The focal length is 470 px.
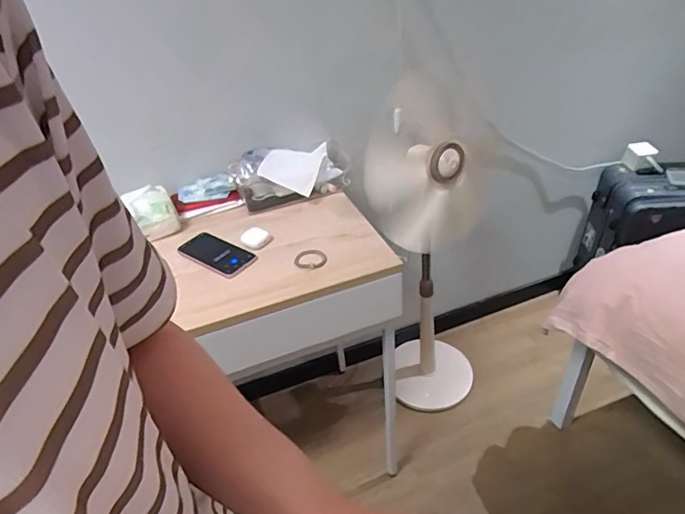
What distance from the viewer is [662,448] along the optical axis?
3.886 ft

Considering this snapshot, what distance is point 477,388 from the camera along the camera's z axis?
1477 mm

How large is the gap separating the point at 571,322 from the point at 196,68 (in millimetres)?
1126

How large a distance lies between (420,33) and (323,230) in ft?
1.918

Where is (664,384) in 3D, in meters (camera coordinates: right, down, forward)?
(0.558, 0.220, 0.819)

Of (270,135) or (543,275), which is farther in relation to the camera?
(543,275)

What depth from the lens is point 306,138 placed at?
1.203m

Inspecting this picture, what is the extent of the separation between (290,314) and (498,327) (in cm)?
106.7

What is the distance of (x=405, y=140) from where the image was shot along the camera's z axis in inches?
42.33

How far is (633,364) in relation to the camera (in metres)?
0.860

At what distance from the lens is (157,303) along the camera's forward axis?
31.7 centimetres

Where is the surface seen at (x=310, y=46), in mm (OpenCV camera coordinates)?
(-76, -499, 1124)

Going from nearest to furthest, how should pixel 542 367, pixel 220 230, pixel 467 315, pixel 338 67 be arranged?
1. pixel 220 230
2. pixel 338 67
3. pixel 542 367
4. pixel 467 315

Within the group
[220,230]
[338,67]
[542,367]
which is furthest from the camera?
[542,367]

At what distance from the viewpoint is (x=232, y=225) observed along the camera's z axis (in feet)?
3.142

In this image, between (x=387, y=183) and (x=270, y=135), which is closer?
(x=387, y=183)

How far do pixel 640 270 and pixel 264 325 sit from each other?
74.8cm

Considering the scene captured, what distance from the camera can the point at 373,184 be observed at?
1136 mm

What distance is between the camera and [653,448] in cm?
118.7

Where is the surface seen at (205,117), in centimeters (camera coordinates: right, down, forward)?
(-38.6, -39.3, 133.1)

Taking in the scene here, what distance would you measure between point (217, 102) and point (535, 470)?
130.7cm

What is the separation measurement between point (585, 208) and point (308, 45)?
3.437ft

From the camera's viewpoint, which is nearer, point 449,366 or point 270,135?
point 270,135
